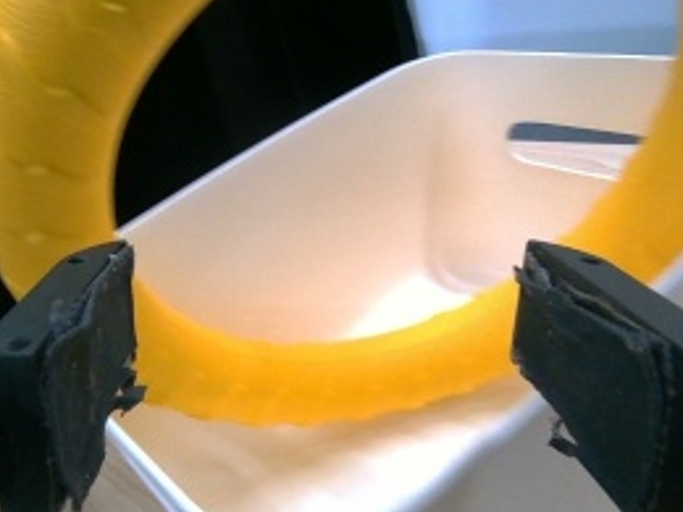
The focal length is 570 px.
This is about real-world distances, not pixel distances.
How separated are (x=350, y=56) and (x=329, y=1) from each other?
0.579 ft

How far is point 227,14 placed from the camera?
1465mm

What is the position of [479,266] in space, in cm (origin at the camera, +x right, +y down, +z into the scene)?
(8.8, 0.7, 38.3)

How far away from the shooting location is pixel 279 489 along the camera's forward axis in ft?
0.992

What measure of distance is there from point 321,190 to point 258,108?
136.7 centimetres

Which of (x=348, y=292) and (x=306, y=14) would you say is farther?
(x=306, y=14)

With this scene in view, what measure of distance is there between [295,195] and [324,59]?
1.571m

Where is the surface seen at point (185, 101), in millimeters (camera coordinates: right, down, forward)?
(-402, -399, 1423)

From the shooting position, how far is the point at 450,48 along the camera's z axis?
1.806m

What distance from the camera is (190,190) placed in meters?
0.282

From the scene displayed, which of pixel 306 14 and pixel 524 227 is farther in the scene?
pixel 306 14

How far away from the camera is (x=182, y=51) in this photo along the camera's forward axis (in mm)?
1387

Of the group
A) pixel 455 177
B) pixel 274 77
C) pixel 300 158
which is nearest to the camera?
pixel 300 158

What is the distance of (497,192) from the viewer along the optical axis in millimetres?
354

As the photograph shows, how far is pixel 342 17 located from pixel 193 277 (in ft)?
5.372

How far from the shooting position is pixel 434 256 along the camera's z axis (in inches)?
15.22

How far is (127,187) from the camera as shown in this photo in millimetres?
1358

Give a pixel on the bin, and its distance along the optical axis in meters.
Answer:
(350, 192), 0.334 meters

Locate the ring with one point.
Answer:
[45,74]
